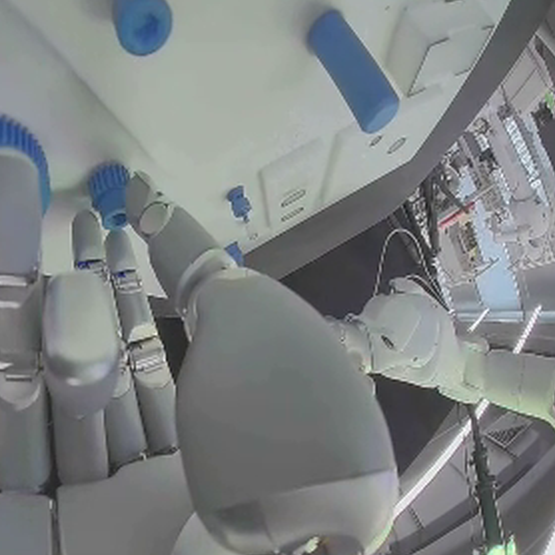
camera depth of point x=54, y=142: 7.5 cm.
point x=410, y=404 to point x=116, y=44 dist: 173.3 cm.
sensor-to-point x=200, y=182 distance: 16.4 cm.
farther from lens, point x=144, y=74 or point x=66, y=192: Point x=66, y=192.
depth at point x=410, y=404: 144.7 cm.
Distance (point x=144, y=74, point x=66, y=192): 7.1 cm.
